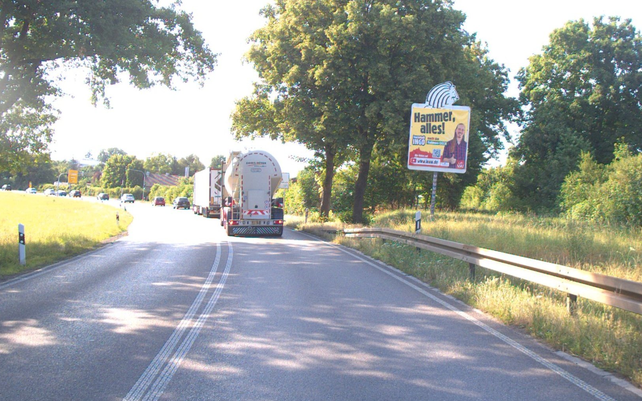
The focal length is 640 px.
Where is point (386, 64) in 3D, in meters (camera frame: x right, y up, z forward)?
(3.02, 5.98, 29.28)

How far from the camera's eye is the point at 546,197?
5023cm

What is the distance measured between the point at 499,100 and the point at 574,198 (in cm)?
1868

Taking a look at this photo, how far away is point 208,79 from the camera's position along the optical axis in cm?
2681

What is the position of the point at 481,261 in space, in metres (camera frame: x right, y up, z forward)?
(2.86, -1.05, 11.38)

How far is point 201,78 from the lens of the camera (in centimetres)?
2669

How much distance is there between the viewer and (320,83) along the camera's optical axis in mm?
28941

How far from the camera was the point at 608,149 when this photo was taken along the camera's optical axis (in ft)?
165

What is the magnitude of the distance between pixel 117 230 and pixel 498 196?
2100 inches

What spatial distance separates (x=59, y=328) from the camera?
774 centimetres

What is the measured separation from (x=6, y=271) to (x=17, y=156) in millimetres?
9867

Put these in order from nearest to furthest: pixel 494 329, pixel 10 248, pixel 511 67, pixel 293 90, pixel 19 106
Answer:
1. pixel 494 329
2. pixel 10 248
3. pixel 19 106
4. pixel 293 90
5. pixel 511 67

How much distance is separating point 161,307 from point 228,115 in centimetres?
2566

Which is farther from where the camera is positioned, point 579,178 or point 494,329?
point 579,178

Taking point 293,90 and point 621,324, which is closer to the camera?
point 621,324

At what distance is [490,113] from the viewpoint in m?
56.7

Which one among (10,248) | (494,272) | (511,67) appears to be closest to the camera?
(494,272)

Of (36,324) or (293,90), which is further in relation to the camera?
(293,90)

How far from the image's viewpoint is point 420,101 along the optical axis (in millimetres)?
28810

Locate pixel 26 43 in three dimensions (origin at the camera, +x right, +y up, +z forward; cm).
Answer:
(-835, 426, 1799)

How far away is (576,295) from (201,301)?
5.46 m

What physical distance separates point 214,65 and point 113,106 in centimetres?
549

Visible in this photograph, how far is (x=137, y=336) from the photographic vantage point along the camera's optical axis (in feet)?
23.8
